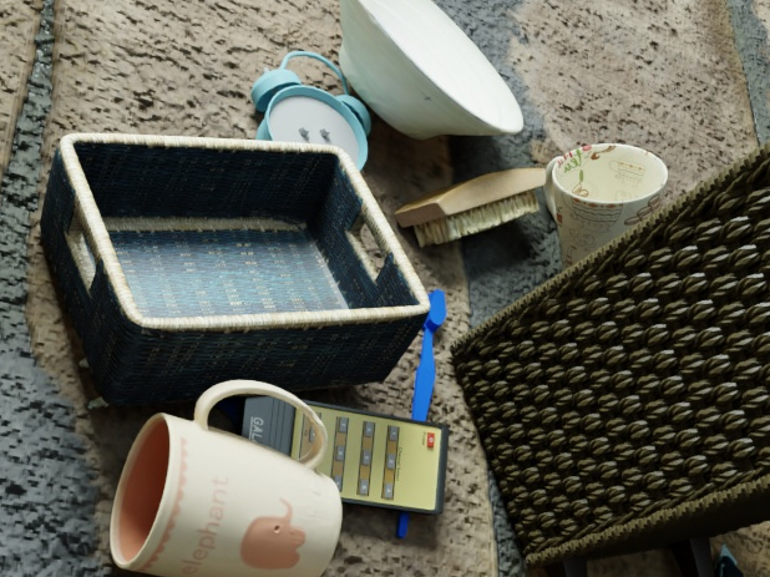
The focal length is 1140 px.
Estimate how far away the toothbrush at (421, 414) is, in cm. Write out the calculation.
Opposite edges: (440, 290), (398, 538)
Actual size across the line of sight ≈ 16.4 cm
Apparent size = √((440 - 398)² + (538 - 290)²) = 252 px
Depth = focal length · actual size / apparent size = 1140 · 16.4 / 252 = 74.2 cm
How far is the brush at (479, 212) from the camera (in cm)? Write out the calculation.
Opposite edges: (400, 225), (545, 172)
Actual size across the line of sight ≈ 11.2 cm
Apparent size = √((545 - 400)² + (225 - 172)²) = 154 px
Depth = focal length · actual size / apparent size = 1140 · 11.2 / 154 = 82.9 cm
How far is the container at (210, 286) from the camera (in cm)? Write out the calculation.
Opposite edges: (50, 269), (414, 269)
Actual size across the line of sight ≈ 21.1 cm
Apparent size = 414 - 50 = 364 px
Depth = focal length · actual size / apparent size = 1140 · 21.1 / 364 = 66.1 cm
